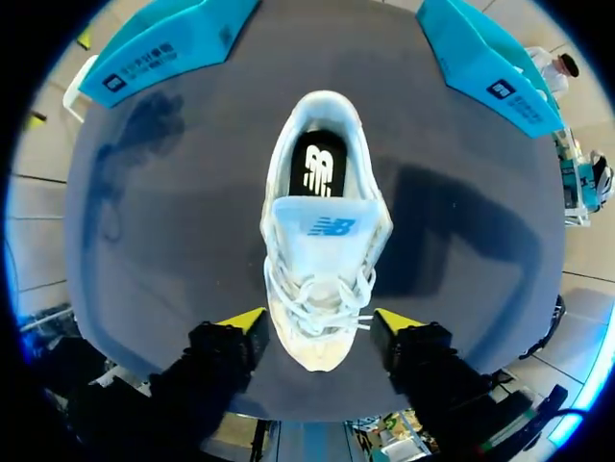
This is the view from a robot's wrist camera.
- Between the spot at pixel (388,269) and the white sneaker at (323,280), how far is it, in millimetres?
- 139 millimetres
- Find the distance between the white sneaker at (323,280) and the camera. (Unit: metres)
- 0.147 metres
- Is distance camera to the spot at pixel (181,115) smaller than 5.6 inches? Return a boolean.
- false
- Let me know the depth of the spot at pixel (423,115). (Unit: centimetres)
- 24.9 centimetres
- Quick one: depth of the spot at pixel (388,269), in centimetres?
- 25.5 centimetres
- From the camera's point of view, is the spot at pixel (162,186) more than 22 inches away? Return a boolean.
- false
